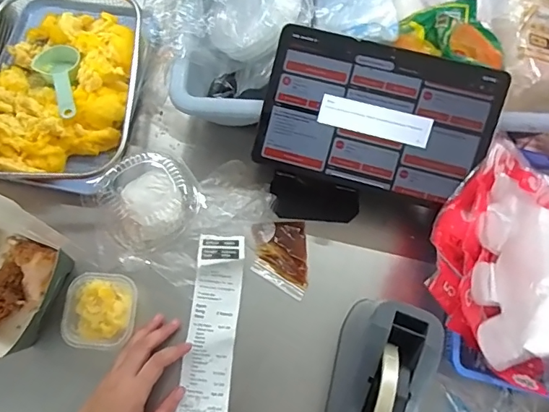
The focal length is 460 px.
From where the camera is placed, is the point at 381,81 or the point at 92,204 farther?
the point at 92,204

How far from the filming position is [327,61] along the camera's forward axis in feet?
1.68

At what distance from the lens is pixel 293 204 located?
23.40 inches

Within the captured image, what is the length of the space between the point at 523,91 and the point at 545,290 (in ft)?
0.73

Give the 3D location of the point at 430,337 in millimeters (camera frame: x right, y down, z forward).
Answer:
(144, 121, 466)

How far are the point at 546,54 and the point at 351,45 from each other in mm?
239

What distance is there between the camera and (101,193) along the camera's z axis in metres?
0.55

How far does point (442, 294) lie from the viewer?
480 mm

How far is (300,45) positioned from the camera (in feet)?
1.68

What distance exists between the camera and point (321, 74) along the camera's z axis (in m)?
0.52

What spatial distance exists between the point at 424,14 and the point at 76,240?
0.51 meters

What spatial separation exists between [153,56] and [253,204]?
0.25 m

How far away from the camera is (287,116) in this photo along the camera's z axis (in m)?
0.53

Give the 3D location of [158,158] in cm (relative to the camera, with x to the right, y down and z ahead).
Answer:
(-13.9, -5.7, 53.1)

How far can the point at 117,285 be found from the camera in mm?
532

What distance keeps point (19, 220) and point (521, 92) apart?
25.58 inches

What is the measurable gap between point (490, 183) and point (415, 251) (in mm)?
133

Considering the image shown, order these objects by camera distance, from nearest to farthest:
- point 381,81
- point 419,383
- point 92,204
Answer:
point 419,383 < point 381,81 < point 92,204

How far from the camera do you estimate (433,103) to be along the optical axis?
0.52 m

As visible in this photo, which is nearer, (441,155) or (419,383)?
(419,383)

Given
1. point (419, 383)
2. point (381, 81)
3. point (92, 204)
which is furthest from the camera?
point (92, 204)

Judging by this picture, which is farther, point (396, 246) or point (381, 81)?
point (396, 246)

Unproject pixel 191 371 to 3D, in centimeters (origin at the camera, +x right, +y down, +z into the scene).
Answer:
(-9.6, 18.6, 53.4)
